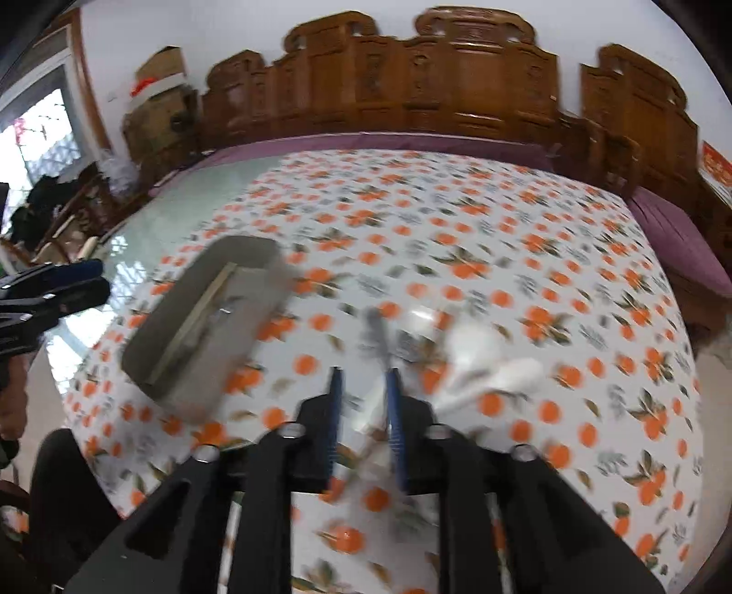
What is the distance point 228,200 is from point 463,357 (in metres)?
0.570

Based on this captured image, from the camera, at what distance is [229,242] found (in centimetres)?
32.5

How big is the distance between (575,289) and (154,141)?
7.344 feet

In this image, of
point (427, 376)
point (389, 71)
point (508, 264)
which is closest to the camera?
point (427, 376)

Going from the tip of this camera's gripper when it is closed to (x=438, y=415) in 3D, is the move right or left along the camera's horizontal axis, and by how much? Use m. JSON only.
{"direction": "right", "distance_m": 0.057}

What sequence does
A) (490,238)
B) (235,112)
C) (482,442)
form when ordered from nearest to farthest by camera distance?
(482,442) → (490,238) → (235,112)

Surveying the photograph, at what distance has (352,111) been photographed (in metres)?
1.097

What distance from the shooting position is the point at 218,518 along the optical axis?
0.048 metres

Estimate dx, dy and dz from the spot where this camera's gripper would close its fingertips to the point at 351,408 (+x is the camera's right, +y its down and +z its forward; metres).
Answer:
(-0.011, 0.044, 0.088)

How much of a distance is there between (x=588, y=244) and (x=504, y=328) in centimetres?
23.2

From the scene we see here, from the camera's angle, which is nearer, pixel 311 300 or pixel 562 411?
pixel 562 411

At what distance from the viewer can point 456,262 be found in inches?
12.24

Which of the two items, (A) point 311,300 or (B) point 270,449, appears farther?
(A) point 311,300

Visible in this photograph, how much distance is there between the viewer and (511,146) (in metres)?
0.847

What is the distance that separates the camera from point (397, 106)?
1.011 metres

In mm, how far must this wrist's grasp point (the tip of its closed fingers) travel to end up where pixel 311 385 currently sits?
119

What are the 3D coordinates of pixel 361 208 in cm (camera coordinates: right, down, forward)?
(-0.5, -15.5, 41.6)

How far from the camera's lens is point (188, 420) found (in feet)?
0.685

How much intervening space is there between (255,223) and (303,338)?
273 millimetres

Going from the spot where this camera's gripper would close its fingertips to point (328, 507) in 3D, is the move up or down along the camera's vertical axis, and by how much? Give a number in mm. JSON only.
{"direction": "down", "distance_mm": 108}

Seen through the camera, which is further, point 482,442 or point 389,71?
point 389,71

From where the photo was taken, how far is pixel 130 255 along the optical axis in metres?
0.492

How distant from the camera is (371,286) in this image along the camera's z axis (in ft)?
0.993

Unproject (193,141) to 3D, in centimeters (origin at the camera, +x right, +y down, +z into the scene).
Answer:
(-118.8, -116.1, 144.3)

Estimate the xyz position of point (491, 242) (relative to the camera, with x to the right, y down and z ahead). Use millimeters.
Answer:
(162, -84, 328)

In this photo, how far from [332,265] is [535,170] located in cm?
49.5

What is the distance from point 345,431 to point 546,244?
336 mm
